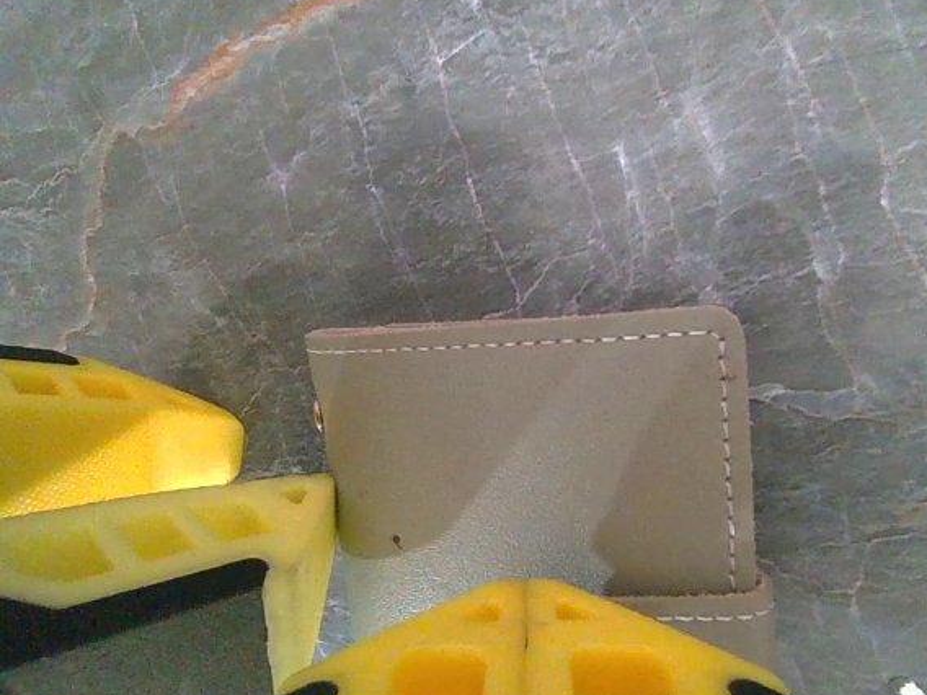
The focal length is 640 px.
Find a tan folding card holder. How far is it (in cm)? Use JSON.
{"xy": [572, 449], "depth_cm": 9.9}
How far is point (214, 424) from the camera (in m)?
0.137
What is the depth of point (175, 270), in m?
0.140
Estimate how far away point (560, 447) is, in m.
0.099
